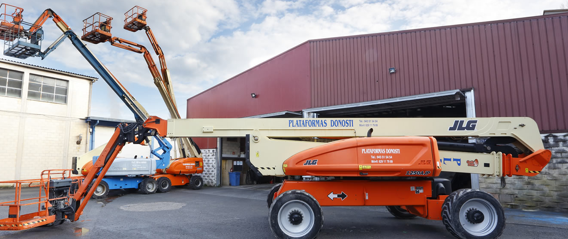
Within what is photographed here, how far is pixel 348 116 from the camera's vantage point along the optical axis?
1577 cm

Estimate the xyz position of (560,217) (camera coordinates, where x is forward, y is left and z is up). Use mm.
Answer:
(8561, -7220, -2551)

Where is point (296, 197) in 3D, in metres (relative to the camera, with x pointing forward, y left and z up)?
(6.09, -0.23, -1.42)

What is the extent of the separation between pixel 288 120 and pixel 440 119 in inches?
125

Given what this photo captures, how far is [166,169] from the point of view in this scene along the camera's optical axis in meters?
16.9

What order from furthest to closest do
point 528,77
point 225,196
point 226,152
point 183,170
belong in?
point 226,152 → point 183,170 → point 225,196 → point 528,77

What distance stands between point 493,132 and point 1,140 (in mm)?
24292

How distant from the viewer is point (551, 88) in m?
9.73

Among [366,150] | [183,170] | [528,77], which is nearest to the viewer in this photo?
[366,150]

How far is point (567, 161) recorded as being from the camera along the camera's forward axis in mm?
9360

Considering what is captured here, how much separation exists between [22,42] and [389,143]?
1727 centimetres

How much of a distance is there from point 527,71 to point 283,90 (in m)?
9.67

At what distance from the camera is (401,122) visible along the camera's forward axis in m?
7.02

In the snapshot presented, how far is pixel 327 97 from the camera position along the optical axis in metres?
14.4

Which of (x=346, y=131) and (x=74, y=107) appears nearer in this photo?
(x=346, y=131)

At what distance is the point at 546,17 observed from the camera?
1006 cm

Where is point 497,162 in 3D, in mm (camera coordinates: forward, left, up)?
(6630, -4304, -862)

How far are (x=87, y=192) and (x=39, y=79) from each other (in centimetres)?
1794

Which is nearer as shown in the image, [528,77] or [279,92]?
[528,77]

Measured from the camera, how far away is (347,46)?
1407 centimetres

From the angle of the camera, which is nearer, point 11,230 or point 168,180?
point 11,230

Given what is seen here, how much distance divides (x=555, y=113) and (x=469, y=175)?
2951 millimetres

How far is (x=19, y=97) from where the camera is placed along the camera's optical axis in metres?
20.6
